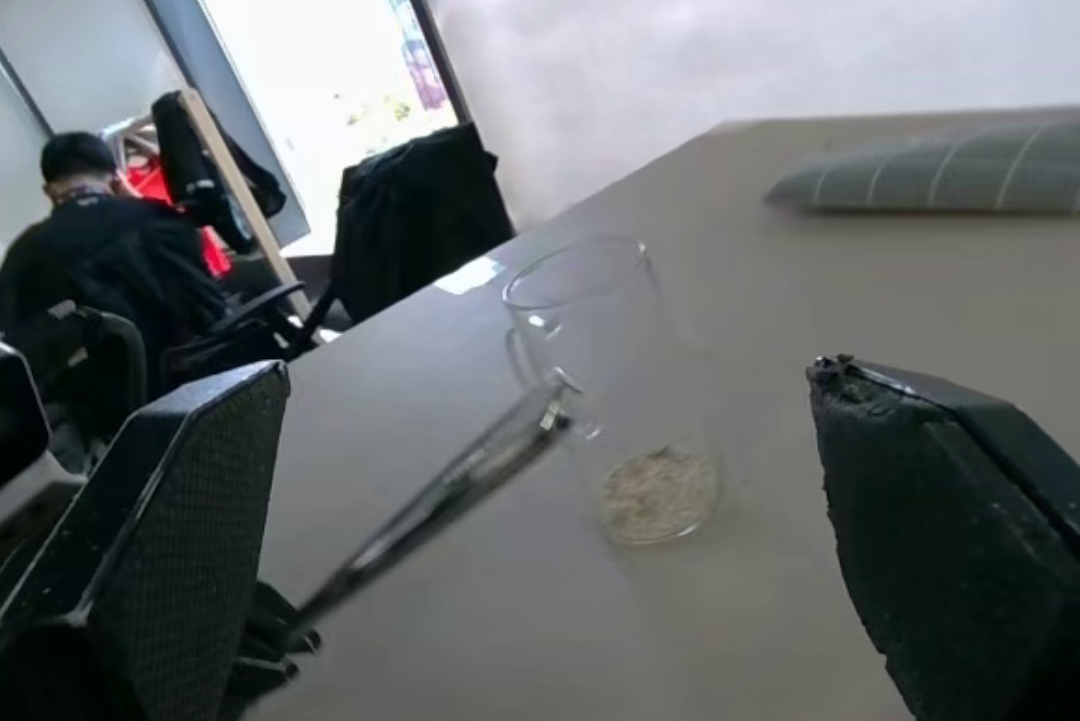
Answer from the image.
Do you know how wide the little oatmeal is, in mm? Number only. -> 39
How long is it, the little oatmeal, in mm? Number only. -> 57
